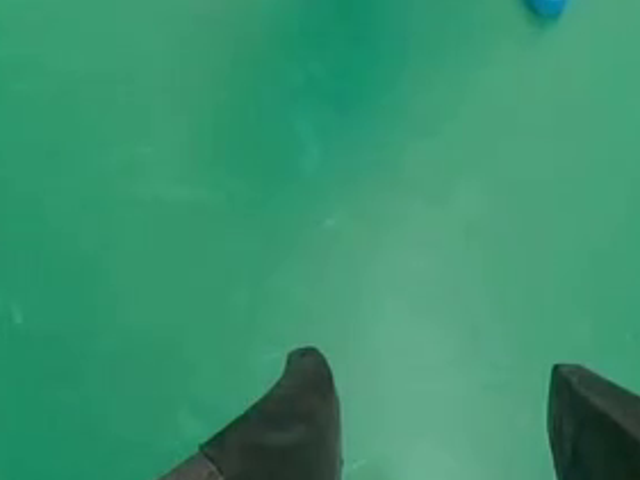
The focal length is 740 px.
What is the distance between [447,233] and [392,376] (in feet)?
0.141

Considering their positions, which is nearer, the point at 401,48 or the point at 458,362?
the point at 458,362

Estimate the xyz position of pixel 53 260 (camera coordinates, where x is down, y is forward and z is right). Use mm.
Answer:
(5, 181, -63)

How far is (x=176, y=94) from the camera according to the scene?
0.678ft

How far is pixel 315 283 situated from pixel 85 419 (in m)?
0.061

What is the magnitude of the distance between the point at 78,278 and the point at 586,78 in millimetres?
159

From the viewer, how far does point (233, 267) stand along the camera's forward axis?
18.4 cm

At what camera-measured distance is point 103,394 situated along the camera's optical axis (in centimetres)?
16.7

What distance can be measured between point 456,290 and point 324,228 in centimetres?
3.7

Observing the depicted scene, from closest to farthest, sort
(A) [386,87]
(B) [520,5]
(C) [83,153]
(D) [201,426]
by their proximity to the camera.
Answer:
(D) [201,426], (C) [83,153], (A) [386,87], (B) [520,5]

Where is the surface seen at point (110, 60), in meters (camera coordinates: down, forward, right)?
(-0.049, 0.210, -0.057)

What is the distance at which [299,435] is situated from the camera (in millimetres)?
78

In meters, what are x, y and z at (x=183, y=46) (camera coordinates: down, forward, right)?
(-0.055, 0.215, -0.038)

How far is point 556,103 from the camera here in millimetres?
220

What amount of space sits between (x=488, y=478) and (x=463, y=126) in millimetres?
99

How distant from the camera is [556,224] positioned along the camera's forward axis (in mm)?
200

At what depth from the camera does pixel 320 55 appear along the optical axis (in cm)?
21.9

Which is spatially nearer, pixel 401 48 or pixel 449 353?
pixel 449 353

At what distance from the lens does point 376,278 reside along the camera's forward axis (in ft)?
0.612

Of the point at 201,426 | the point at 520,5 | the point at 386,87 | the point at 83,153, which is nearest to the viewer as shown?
the point at 201,426

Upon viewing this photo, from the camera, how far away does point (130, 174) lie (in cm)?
19.4

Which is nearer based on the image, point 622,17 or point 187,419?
point 187,419

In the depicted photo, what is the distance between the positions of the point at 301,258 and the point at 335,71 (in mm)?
61
